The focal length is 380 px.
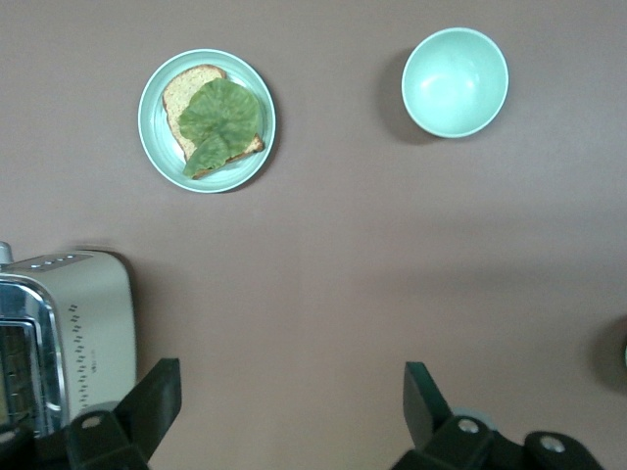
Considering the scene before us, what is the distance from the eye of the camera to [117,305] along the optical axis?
0.547 metres

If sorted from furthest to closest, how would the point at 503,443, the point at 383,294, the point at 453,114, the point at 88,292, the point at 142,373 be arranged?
the point at 142,373 > the point at 383,294 > the point at 453,114 > the point at 88,292 > the point at 503,443

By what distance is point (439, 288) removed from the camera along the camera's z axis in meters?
0.578

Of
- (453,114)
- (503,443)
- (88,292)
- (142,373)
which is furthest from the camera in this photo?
(142,373)

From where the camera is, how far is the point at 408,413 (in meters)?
0.145

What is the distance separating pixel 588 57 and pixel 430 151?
0.806ft

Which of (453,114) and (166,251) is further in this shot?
(166,251)

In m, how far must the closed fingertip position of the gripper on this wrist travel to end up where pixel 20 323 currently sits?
0.423

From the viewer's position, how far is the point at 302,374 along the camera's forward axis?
61.1 cm

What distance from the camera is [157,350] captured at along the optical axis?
0.618 meters

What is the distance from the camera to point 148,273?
0.599 m

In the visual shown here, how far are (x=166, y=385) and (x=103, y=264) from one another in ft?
1.586

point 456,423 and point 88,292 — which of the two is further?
point 88,292

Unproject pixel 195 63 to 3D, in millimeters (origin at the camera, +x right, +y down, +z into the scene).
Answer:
(-171, -249, 534)

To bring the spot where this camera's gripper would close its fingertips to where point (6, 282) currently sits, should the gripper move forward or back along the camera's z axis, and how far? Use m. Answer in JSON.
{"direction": "forward", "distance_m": 0.258}

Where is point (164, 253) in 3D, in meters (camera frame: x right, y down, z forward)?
(-0.239, 0.022, 0.593)

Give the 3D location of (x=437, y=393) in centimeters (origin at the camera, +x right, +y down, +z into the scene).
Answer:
(4.0, 5.1, 12.4)

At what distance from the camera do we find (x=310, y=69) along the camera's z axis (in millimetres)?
541

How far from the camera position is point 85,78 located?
0.558 metres

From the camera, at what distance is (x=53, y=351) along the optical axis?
436 millimetres

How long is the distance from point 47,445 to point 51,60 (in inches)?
25.25

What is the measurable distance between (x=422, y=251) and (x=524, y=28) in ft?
1.109

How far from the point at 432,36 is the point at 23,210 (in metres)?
0.655

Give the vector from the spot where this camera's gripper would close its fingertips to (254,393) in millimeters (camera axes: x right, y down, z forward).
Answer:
(-92, 190, 456)

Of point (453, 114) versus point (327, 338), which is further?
point (327, 338)

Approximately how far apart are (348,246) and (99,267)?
14.12 inches

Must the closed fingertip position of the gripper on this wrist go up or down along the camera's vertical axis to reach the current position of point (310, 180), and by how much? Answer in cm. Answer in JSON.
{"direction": "up", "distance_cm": 14.9}
